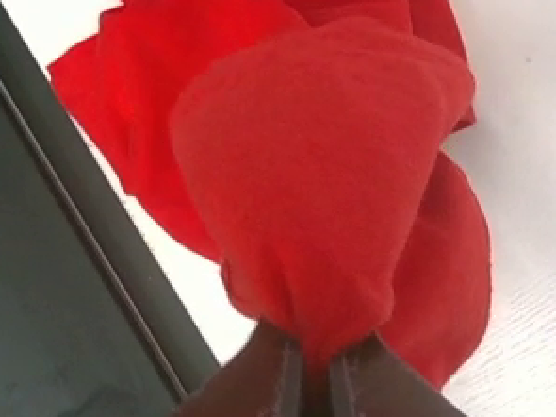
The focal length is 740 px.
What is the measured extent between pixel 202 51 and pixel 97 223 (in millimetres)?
135

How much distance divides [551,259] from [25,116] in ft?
1.146

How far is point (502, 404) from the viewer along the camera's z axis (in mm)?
439

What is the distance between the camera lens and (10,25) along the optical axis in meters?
0.495

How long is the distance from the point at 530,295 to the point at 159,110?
249mm

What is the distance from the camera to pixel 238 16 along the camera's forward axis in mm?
435

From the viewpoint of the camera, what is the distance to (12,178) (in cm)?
49.6

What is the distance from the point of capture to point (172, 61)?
1.467 feet

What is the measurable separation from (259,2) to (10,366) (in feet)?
0.962

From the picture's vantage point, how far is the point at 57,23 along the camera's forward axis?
0.487 m

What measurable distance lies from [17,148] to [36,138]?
0.58 inches

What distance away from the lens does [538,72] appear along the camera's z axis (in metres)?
0.433

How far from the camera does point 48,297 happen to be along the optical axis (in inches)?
19.39

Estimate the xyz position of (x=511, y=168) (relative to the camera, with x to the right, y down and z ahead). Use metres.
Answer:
(0.138, -0.024, 0.436)

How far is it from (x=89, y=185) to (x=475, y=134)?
0.249 m

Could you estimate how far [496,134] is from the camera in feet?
1.435

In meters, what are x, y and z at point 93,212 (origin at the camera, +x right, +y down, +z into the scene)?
(-0.122, 0.002, 0.487)

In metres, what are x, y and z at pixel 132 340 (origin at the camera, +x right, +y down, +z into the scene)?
(-0.095, 0.086, 0.482)
